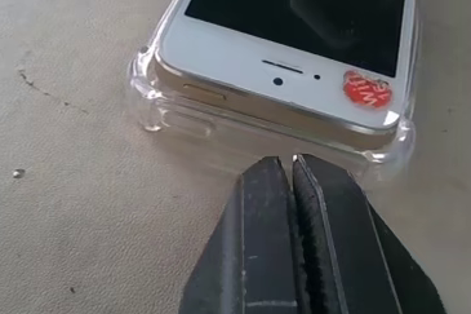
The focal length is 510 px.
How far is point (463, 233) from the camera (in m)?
0.100
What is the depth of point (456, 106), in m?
0.122
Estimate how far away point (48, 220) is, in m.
0.095
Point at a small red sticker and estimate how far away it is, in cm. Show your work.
Pixel: (373, 93)
Opposite edges: (343, 83), (390, 98)
Apparent span = sqrt((390 - 343)^2 + (98 - 83)^2) = 49 px
True span: about 1.1 cm
Depth = focal length * true span / apparent span = 510 * 1.1 / 49 = 11.4 cm
